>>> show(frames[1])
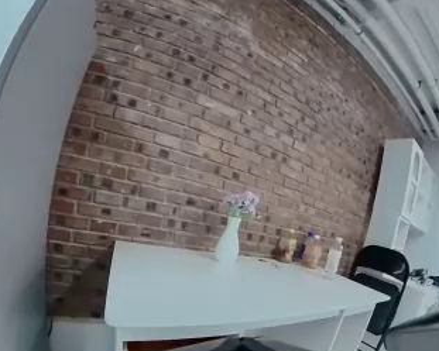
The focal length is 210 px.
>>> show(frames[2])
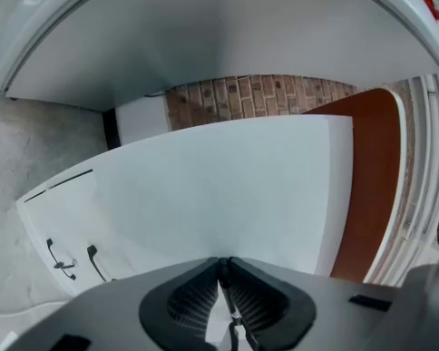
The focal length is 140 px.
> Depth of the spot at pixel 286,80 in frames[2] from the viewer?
59.4 cm.
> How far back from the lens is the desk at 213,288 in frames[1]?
56.6 cm.
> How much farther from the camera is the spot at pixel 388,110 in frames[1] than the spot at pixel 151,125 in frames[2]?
117.7 cm.
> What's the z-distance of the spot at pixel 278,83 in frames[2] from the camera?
59.8 cm.
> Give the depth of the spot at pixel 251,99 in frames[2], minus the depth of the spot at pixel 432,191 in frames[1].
-110.0 cm.
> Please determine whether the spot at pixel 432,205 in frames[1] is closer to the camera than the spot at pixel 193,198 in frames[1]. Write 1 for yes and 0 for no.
0
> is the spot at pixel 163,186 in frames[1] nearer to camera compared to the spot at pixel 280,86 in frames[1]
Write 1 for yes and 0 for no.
1
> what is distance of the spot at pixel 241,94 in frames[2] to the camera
61.5 cm.
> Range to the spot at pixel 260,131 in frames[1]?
116.4 cm.
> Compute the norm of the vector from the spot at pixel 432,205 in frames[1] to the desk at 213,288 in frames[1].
269.4 cm.
